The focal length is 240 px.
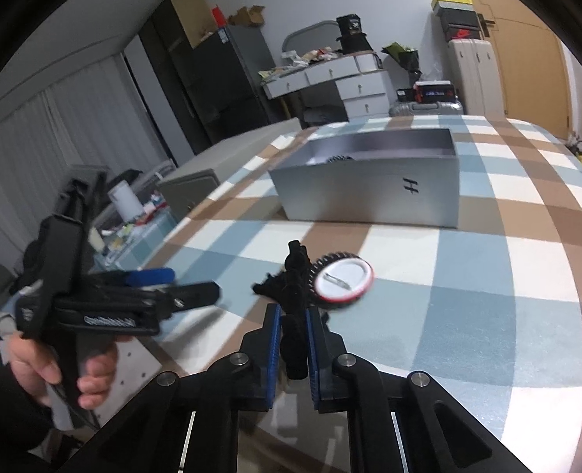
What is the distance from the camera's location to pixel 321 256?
20.7cm

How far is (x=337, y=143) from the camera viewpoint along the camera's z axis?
0.927ft

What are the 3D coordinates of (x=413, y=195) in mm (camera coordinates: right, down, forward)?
(100, -35, 177)

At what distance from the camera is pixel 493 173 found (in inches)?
8.33

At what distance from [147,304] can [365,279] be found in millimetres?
135

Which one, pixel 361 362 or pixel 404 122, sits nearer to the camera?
pixel 361 362

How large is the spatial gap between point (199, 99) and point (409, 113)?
2070 mm

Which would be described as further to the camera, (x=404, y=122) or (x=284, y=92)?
(x=284, y=92)

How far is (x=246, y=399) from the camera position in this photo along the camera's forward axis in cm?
5.9

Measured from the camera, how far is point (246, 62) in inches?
64.85

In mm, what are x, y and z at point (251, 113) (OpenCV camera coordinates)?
(-360, -1111, 1955)

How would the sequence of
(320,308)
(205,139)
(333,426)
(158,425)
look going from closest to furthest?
(158,425)
(333,426)
(320,308)
(205,139)

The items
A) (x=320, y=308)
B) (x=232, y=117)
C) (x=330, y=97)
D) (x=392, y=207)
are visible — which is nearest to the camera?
(x=320, y=308)

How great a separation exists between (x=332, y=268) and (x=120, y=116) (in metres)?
3.706

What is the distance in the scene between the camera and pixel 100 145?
230.1cm

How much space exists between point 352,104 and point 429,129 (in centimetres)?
159.1

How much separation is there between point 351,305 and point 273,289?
63 mm

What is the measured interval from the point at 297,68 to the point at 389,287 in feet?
6.258

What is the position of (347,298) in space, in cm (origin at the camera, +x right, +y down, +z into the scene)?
(3.6, 3.9, 14.6)

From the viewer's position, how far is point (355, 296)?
0.146 metres

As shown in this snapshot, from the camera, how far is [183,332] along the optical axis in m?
0.188

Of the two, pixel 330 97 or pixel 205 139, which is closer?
pixel 330 97

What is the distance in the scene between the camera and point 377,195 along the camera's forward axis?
0.644ft
